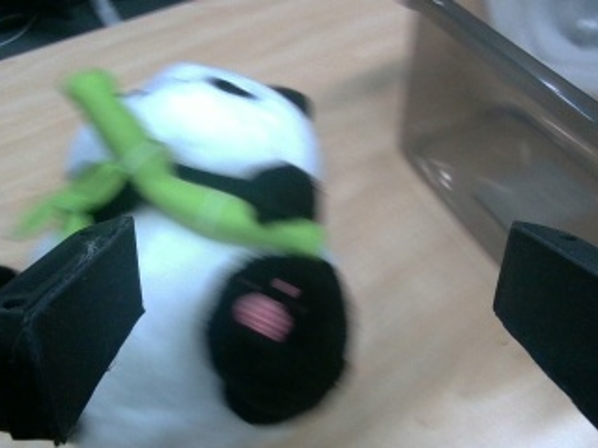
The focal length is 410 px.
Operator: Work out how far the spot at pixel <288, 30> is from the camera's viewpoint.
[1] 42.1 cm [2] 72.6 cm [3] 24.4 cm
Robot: [1]
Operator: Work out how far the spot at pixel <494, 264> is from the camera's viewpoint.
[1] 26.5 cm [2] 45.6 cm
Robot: [1]
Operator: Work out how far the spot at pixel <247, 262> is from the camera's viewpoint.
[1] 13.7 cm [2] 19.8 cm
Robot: [1]
